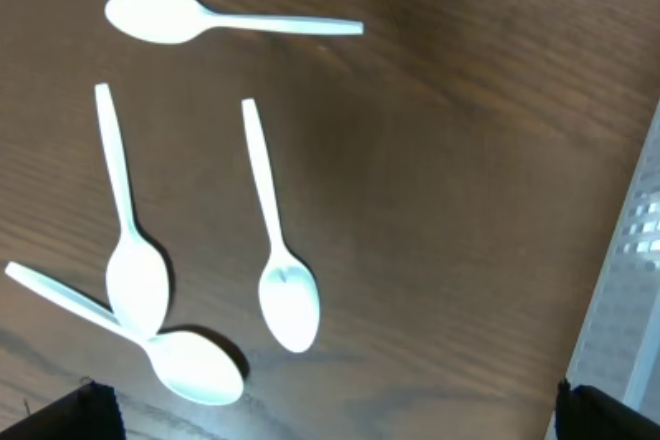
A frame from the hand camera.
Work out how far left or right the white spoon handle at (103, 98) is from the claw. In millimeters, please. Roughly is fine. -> Roughly 153 mm to the left.
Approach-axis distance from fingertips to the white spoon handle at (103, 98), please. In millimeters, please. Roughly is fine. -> Roughly 283 mm.
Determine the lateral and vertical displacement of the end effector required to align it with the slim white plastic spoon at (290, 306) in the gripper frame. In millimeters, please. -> The sideways and vertical offset from the gripper's axis to the slim white plastic spoon at (290, 306) is 28 mm to the left and 129 mm down.
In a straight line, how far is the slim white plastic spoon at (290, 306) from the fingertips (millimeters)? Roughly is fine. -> About 254 mm from the slim white plastic spoon at (290, 306).
